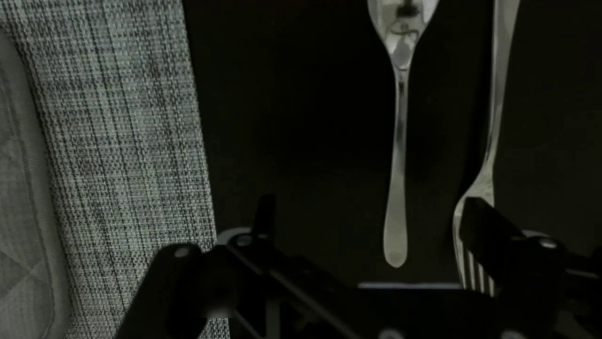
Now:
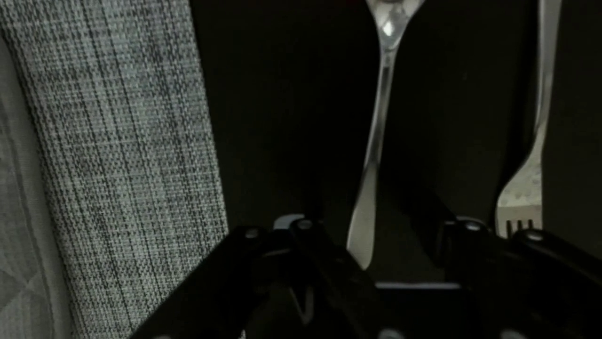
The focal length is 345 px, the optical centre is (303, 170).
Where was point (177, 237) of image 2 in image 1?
[168, 232]
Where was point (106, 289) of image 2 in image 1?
[103, 276]
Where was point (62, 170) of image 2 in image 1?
[66, 169]
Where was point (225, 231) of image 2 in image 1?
[213, 228]
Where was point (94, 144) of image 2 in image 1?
[96, 147]
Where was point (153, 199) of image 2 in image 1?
[148, 197]
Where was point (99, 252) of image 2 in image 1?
[97, 243]
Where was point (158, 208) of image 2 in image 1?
[152, 206]
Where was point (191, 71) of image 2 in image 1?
[185, 86]
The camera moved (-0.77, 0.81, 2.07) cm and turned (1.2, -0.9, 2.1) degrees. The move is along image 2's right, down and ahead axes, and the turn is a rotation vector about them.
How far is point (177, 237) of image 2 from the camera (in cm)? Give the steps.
In image 1: (168, 232)
Lens distortion: small
With the camera's turn undone = (168, 232) rotated by (-1.2, 0.9, -2.1) degrees = (176, 244)
Parallax in y = 244 - 237 = 7 px, too small to triangulate
Depth by eye ~ 18.4 cm
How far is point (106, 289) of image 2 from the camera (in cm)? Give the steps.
In image 1: (103, 276)
Lens distortion: small
With the camera's turn undone = (103, 276) rotated by (-1.2, 0.9, -2.1) degrees = (113, 290)
Parallax in x = 113 - 106 = 7 px, too small to triangulate
Depth by eye ~ 19.5 cm
